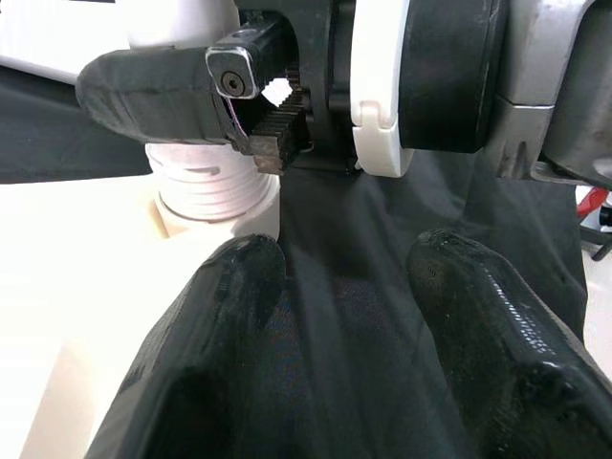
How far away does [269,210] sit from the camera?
0.547ft

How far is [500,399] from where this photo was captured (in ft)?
0.197

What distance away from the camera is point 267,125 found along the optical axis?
0.099m

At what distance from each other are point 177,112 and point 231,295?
0.191 feet

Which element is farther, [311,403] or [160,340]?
[311,403]

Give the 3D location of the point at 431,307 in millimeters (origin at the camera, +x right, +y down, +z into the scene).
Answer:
(27, 17, 86)

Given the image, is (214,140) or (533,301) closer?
(533,301)

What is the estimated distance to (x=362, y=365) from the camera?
0.161 meters

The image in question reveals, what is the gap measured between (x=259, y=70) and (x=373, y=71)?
25 millimetres

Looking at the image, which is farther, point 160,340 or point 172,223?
point 172,223

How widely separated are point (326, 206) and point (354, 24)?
5.60 inches

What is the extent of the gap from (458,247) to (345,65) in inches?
1.89

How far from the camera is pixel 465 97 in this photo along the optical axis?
0.272ft

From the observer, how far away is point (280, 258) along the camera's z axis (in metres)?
0.097

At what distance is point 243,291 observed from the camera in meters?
0.071

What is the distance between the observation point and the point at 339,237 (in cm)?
21.0

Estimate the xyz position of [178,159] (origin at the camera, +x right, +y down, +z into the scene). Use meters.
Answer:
(-0.043, -0.023, 0.126)

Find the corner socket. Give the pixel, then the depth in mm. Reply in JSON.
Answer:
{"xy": [218, 196], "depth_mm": 141}
